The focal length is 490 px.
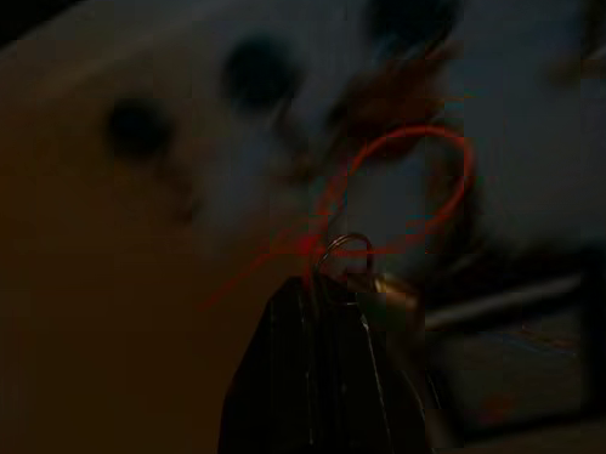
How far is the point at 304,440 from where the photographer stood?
0.219 ft

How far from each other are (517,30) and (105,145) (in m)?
0.118

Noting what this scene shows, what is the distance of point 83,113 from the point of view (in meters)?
0.141

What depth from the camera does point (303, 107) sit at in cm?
13.8

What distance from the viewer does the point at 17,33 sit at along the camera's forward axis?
0.130m

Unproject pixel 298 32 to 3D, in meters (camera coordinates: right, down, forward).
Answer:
(-0.001, -0.051, 0.128)

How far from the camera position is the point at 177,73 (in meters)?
0.134

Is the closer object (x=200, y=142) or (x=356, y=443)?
(x=356, y=443)

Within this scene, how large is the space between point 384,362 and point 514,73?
9.1cm

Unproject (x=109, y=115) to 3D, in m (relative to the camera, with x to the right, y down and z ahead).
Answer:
(-0.057, -0.033, 0.141)

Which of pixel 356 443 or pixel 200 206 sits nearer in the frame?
pixel 356 443

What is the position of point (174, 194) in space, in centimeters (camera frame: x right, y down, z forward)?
(-4.1, -1.0, 15.3)

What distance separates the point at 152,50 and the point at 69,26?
0.078 feet

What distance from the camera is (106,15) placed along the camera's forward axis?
127mm

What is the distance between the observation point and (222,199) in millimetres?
153

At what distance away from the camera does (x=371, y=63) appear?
132 mm

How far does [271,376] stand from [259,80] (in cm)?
8.8

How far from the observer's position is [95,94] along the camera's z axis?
0.138 metres

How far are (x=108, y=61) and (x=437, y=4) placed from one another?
0.089 m

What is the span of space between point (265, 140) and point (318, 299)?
66 millimetres

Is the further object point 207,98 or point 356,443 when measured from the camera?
point 207,98
